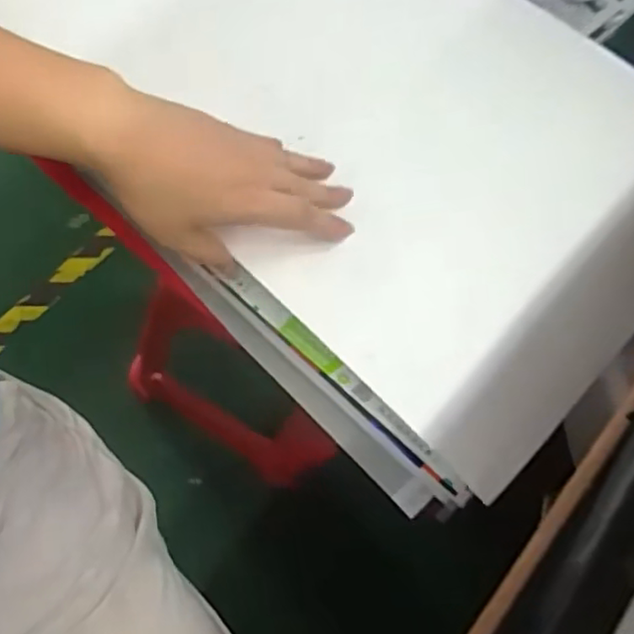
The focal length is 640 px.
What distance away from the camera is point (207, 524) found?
1058 millimetres

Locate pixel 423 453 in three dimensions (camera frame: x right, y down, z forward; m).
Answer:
(0.067, 0.095, 0.480)

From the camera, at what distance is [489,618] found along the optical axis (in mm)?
357

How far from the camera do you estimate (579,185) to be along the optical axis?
55.6cm

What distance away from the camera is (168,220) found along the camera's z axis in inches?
15.65

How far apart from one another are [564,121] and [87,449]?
18.66 inches

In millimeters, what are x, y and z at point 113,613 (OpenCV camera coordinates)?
(-135, 193, 403)

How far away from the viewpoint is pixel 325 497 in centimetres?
103.7

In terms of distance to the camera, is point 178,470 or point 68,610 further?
point 178,470

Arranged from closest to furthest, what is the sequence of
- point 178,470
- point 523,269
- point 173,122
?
point 173,122
point 523,269
point 178,470

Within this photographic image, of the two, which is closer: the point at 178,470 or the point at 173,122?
the point at 173,122

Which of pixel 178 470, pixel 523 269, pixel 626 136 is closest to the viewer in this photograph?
pixel 523 269

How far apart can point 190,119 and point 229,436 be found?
69.1 cm

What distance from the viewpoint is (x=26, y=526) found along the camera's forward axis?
40.8cm

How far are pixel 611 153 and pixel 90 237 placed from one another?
913 mm

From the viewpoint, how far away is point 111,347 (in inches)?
45.17

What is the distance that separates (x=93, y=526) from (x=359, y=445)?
21.9cm

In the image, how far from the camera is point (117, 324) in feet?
3.789

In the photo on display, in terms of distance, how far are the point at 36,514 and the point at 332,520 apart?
66.0 centimetres

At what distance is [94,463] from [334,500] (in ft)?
1.887

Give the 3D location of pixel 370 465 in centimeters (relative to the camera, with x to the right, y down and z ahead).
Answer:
(3.5, 11.7, 53.6)

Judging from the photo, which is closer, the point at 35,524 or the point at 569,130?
the point at 35,524

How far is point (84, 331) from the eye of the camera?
3.729 feet
